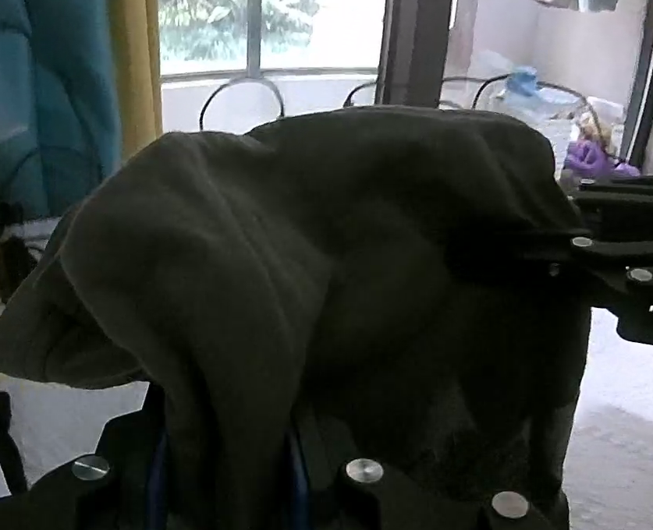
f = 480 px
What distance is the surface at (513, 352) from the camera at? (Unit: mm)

145 millimeters

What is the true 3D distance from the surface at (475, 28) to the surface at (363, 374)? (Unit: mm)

2520 millimeters

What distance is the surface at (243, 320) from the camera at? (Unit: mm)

87 millimeters

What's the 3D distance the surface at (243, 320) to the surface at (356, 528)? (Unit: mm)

42 millimeters

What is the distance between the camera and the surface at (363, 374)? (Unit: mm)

121 millimeters

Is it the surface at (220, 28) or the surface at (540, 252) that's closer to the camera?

The surface at (540, 252)

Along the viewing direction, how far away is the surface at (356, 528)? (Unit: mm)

67 millimeters

